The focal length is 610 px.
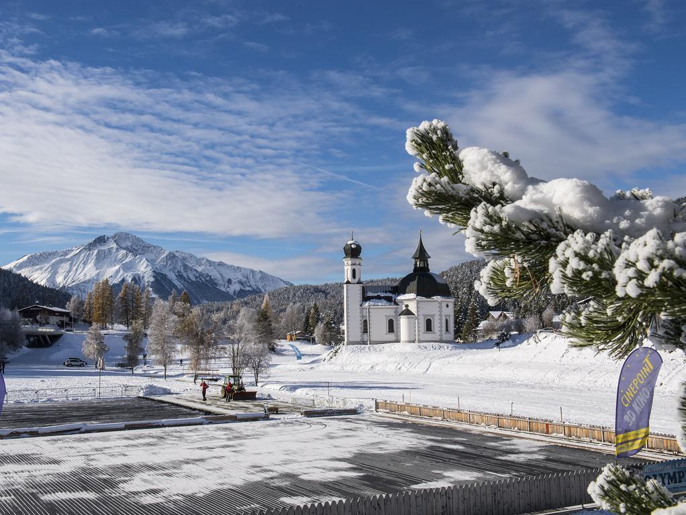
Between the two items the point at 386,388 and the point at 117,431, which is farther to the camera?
the point at 386,388

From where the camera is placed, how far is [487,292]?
17.2ft

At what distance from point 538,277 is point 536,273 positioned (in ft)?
0.16

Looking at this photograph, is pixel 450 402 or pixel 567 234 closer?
pixel 567 234

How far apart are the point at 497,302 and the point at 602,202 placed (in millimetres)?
1169

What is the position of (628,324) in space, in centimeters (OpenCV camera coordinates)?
(227, 54, 484)

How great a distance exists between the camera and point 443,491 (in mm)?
16922

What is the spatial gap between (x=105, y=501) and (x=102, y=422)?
62.5 ft

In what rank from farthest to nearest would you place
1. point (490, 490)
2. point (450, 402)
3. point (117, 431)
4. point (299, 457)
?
point (450, 402), point (117, 431), point (299, 457), point (490, 490)

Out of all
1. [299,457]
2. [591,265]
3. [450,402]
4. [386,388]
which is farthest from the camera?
[386,388]

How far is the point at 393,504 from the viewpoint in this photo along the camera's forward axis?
16062mm

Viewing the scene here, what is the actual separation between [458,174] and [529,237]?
2.70 ft

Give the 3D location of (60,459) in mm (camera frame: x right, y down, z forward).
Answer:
(-11543, 8276, 24875)

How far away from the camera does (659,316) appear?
4707mm

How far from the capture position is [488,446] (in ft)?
87.9

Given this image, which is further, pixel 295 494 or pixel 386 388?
pixel 386 388

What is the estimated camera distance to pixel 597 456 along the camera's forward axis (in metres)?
24.5

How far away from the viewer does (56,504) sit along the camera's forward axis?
1789 centimetres

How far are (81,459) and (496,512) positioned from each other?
55.3 feet

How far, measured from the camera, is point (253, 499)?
60.0 feet

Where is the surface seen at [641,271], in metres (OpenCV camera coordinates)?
(1.90, 0.09, 3.88)

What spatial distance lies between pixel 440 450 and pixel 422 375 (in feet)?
154

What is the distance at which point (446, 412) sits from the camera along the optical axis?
3450cm
